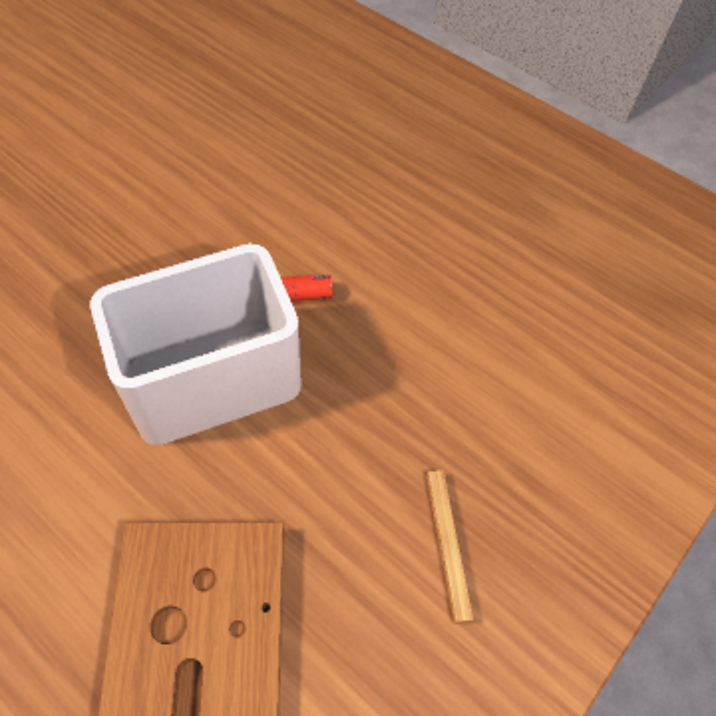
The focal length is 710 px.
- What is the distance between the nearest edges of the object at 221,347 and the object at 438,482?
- 105 millimetres.
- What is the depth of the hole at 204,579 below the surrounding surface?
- 7 millimetres.
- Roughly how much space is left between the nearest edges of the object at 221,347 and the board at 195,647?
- 58 millimetres.
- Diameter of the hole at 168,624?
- 21 millimetres.
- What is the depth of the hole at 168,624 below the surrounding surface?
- 9 millimetres.
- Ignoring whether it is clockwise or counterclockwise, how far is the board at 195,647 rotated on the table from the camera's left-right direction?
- 89°.
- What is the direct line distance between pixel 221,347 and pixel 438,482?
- 182 millimetres.
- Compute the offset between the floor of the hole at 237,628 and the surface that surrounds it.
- 5 millimetres.
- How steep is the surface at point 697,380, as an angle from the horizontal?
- 0°.
